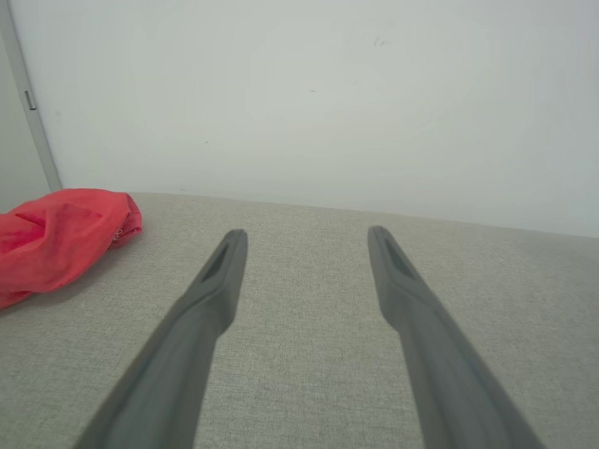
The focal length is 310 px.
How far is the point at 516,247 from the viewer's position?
0.408m

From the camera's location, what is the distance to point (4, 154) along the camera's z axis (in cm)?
57.8

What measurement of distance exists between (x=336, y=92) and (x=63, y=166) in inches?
24.28

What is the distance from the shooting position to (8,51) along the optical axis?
1.804 feet

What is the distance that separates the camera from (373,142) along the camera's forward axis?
60.0 cm

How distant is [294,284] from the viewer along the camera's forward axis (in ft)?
1.027

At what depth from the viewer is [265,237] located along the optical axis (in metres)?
0.390

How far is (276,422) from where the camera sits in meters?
0.203

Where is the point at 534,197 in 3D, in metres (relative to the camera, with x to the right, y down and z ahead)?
(0.514, -0.059, 0.618)

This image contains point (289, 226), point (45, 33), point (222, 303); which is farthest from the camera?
point (45, 33)

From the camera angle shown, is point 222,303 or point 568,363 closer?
point 222,303

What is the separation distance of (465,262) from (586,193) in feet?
1.637

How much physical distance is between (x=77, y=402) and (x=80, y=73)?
62.2 centimetres

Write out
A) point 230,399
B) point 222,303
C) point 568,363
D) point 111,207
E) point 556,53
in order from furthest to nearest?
point 556,53 > point 111,207 > point 568,363 > point 230,399 > point 222,303

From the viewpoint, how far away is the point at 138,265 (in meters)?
0.331

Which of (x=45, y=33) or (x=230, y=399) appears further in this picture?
(x=45, y=33)

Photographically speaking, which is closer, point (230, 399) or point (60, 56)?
point (230, 399)

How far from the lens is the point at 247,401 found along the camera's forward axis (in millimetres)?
214

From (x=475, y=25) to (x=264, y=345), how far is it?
0.607 meters

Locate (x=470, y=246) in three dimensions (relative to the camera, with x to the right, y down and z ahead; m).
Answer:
(0.237, 0.030, 0.405)

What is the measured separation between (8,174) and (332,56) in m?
0.650

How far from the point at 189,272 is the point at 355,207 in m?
0.429

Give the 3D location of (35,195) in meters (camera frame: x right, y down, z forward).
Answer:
(-0.550, -0.061, 0.657)
